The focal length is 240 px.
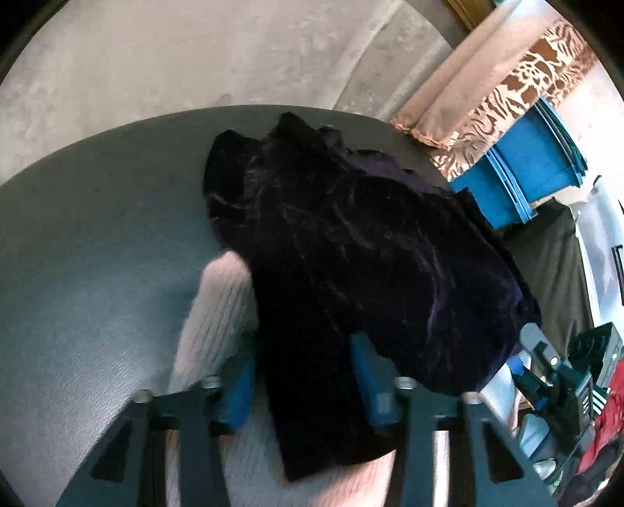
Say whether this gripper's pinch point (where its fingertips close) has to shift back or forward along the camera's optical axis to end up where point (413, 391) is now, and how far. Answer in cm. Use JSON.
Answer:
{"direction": "back", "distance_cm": 6.0}

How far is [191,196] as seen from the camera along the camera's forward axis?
0.160 m

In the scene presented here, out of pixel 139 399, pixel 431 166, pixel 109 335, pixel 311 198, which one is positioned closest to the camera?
pixel 139 399

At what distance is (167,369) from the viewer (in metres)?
0.111

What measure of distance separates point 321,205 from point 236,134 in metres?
0.117

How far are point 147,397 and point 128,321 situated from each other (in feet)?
0.230

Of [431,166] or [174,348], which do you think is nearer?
[174,348]

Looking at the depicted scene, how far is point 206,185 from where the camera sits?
0.528ft

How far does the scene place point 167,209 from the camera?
14.8 cm

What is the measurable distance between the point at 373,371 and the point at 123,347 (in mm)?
132

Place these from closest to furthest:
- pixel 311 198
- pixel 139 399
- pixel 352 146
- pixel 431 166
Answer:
pixel 139 399 → pixel 311 198 → pixel 352 146 → pixel 431 166

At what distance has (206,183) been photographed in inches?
6.36

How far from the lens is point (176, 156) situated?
16.6 cm

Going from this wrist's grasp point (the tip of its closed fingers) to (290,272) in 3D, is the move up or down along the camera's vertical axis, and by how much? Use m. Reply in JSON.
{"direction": "up", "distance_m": 0.035}

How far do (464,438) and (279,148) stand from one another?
213 millimetres

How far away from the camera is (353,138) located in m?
0.301

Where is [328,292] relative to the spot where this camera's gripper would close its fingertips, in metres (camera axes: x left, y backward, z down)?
(-0.012, -0.001, -0.023)

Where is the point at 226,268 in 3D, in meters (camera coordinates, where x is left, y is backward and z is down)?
(0.042, -0.119, -0.002)

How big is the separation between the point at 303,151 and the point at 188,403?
188mm

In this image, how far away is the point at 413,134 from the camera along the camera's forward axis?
0.407 meters

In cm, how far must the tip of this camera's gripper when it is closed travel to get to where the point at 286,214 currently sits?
7.1

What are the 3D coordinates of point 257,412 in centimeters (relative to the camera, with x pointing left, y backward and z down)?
(2.4, -9.8, 6.6)

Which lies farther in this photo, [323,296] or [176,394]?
[323,296]

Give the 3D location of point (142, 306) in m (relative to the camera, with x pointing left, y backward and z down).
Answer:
(0.099, -0.118, 0.021)

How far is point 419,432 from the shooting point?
0.052 meters

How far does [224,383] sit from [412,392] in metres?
0.066

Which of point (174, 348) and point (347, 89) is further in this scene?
point (347, 89)
